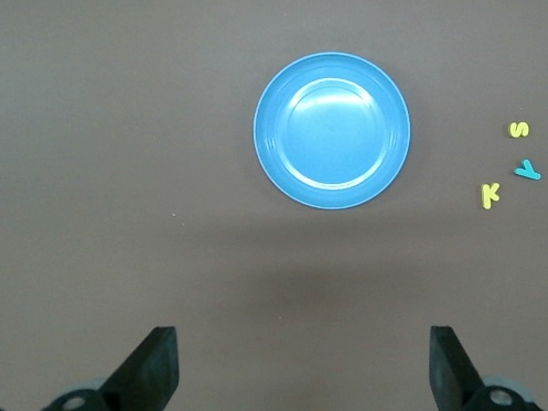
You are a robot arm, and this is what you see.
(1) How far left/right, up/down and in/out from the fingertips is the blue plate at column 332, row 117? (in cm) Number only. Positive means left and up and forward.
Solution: [-1.0, +10.2, +40.1]
